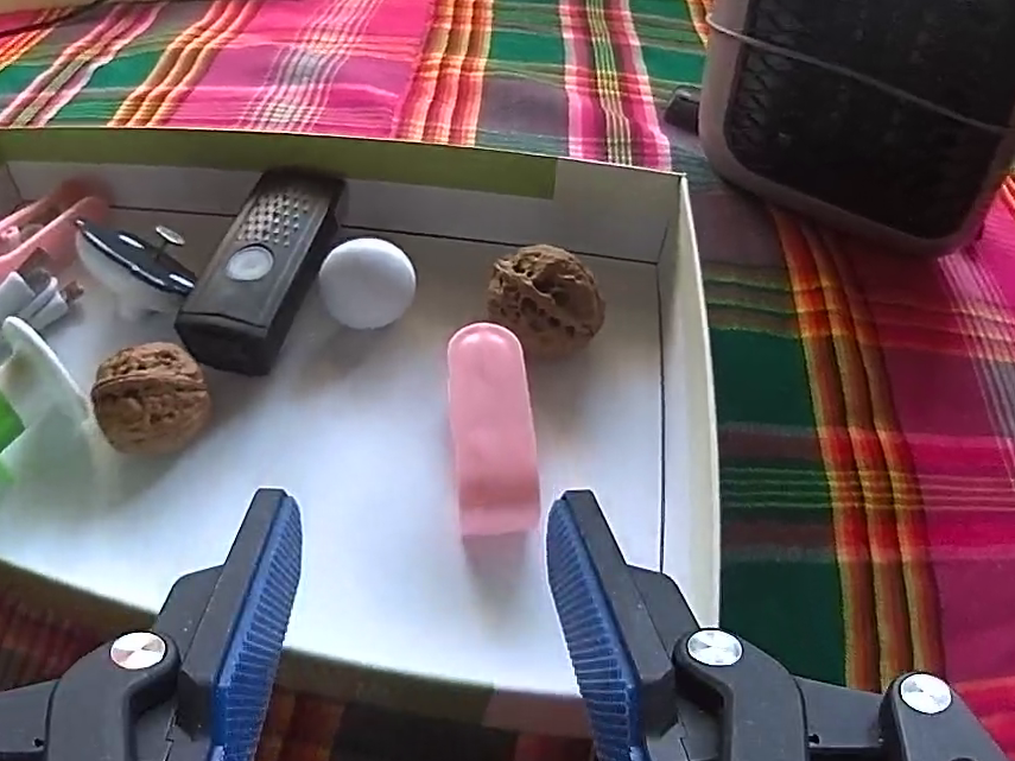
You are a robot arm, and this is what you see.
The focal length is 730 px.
What horizontal direction, left or right, takes the grey fan heater to the pink clip in this picture?
[1] right
[2] left
[2] left
Vertically in the frame, which direction is the grey fan heater from the pink clip: down or up?
[1] down
[2] up
[2] up
is a 0.035 m opening between the fingers wide enough for the pink clip?
[1] Yes
[2] No
[1] Yes
